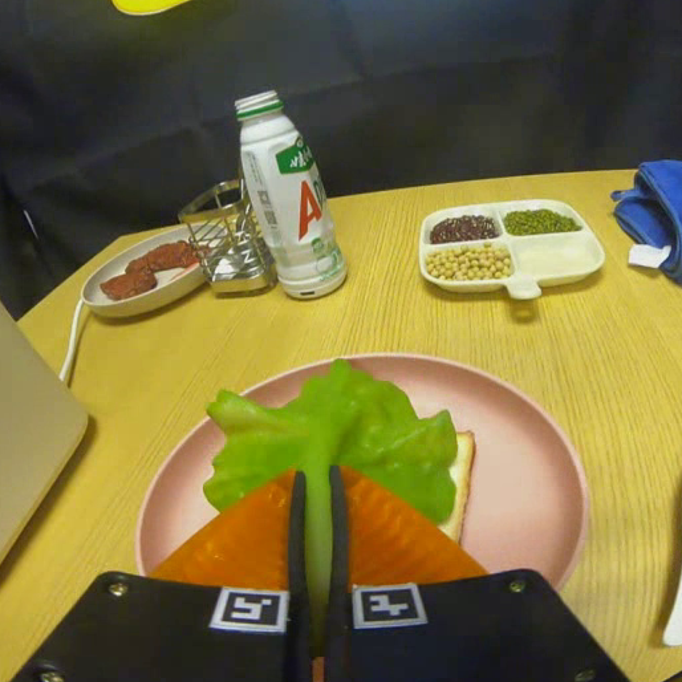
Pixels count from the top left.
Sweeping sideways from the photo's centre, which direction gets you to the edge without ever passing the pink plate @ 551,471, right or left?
left

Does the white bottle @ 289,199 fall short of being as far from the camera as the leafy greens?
no

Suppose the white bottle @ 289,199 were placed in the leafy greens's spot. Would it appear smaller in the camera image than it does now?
no

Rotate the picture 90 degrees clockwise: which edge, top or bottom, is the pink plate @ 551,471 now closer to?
bottom

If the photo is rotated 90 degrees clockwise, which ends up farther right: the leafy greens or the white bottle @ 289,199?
the white bottle

